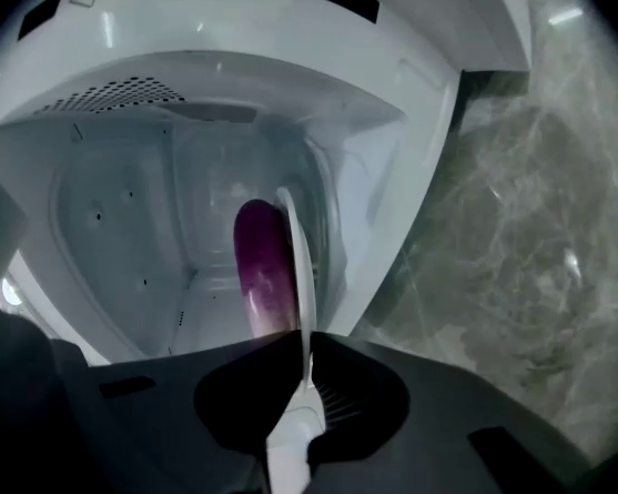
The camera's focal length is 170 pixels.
> Now find how far the point at <211, 220> is from the point at <356, 344>. Give it in centimeters. Reply in plain English.
Approximately 32.2 cm.
> how much farther is the point at <232, 286> compared to the point at <257, 180>
Give it in centimeters. Reply in plain English.
6.0 cm more distance.
> what is distance of the point at <211, 220> to the camera
Give it in centimeters. Reply in plain English.
Depth: 29.7 cm.
> Estimate how far from the lens the point at <191, 282> is. Give it in centimeters. Reply in plain English.
It's 30.3 cm away.
> Judge whether the point at <352, 265> lies more than 6.3 cm away from the camera.
yes
> Need depth of the point at <381, 247> from the camera. Give it in centimeters. Reply in plain English.
The point at <381, 247> sits about 8.4 cm away.
